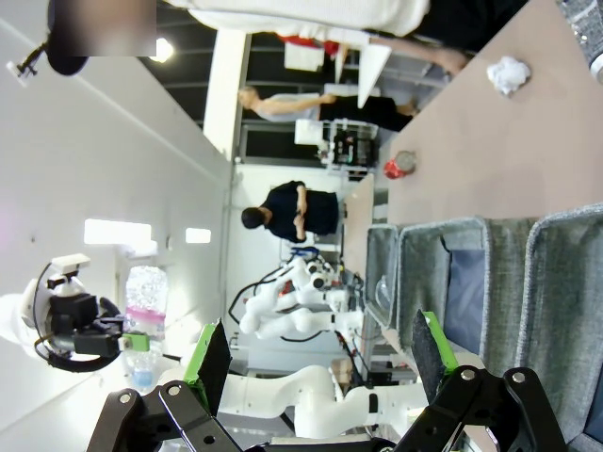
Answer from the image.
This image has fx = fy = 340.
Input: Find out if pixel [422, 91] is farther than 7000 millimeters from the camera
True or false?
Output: false
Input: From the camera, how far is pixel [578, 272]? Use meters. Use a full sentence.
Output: Pixel [578, 272] has a depth from the camera of 0.230 meters.
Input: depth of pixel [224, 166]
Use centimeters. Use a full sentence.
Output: Looking through the camera, pixel [224, 166] is about 601.0 centimeters away.
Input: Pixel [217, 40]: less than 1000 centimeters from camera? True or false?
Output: true
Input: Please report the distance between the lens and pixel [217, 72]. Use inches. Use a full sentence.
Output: Pixel [217, 72] appears at a camera distance of 223.2 inches.
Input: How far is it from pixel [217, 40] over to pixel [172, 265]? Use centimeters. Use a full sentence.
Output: Taking depth into account, pixel [217, 40] and pixel [172, 265] are 435.6 centimeters apart.
